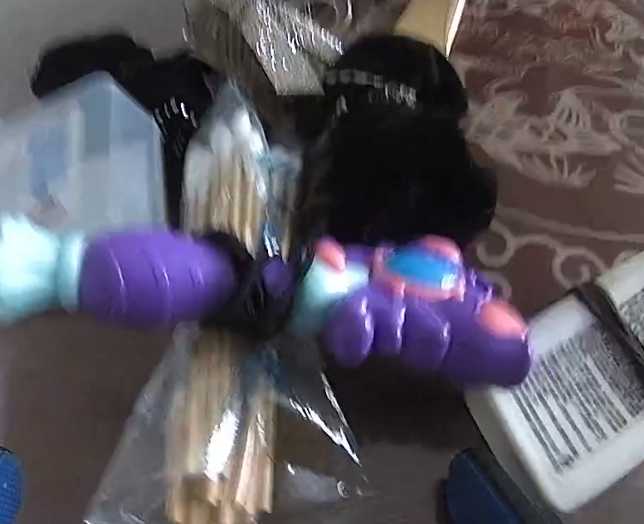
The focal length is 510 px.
**Tell me the distance from the viewpoint to the purple toy located at 167,277. No need to be exact. Spell it out.**
Ten centimetres.

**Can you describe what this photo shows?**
A shiny purple and teal plastic object with pink and blue details lies across a bundle of wooden sticks in a clear plastic bag. Around it are fluffy black items, a translucent plastic box and a white container with a printed label. The surface is brown, and there is a pattern of pale swirls in the upper right.

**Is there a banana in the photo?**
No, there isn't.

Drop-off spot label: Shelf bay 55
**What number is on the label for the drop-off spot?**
Bay 55

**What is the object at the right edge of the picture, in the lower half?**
It is a white container with a label covered in small dark print.

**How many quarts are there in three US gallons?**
There are 12 quarts in three US gallons.

**From where this photo was taken, how far away is the white bottle located at 617,369? No need to be exact. Spell it out.**
Ten centimetres.

